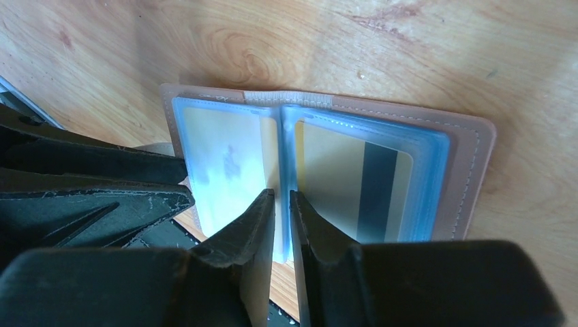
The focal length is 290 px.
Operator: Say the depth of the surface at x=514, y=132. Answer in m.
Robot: It's about 0.09 m away.
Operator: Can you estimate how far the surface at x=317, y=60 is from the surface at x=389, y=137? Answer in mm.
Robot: 43 mm or so.
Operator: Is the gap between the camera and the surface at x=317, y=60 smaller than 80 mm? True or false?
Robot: False.
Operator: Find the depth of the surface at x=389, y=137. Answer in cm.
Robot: The surface at x=389, y=137 sits about 11 cm away.
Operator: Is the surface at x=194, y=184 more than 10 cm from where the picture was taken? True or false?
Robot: True.
